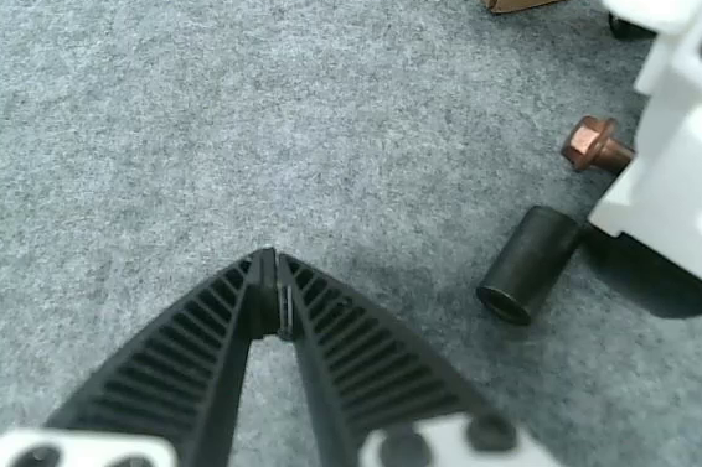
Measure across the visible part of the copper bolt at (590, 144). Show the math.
Physical span: about 1.9 cm
Edges: (566, 142), (625, 147)
Span in pixels = sqrt((625 - 566)^2 + (147 - 142)^2) = 59 px
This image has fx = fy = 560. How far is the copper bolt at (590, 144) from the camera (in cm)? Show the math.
Depth = focal length * physical span / span in pixels = 560 * 1.9 / 59 = 18.0 cm
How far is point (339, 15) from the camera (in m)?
0.24
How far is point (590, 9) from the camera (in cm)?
23.3
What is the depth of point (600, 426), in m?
0.16
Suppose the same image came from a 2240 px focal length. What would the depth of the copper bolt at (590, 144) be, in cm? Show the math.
Depth = focal length * physical span / span in pixels = 2240 * 1.9 / 59 = 72.1 cm
